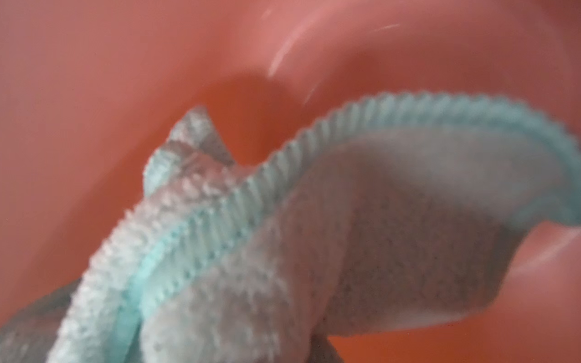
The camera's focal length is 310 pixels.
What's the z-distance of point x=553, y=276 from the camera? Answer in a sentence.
The camera sees point x=553, y=276 at a depth of 5.6 in.
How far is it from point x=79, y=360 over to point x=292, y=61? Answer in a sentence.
Taking depth into account, point x=79, y=360 and point x=292, y=61 are 4.8 in apart.
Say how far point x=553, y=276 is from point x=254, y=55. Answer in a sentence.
As the crow flies, point x=553, y=276 to point x=254, y=55 is 5.7 in.
